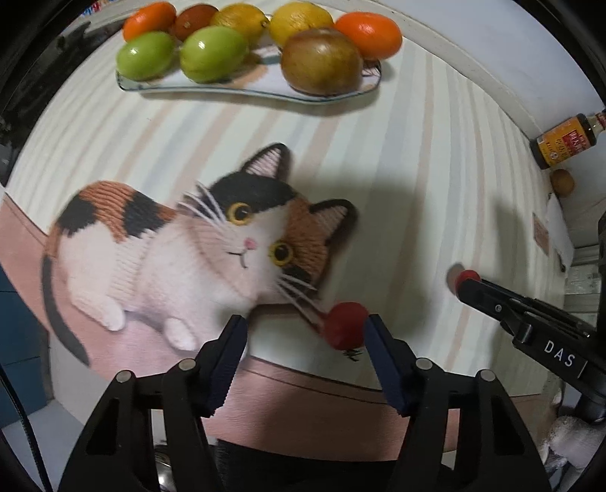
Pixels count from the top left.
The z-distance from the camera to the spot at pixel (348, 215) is 6.6 inches.
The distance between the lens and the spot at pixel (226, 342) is 3.4 inches.
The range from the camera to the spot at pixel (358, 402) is 6.0 inches.
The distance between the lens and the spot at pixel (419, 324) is 6.6 inches.
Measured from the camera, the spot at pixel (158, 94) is 6.0 inches away.
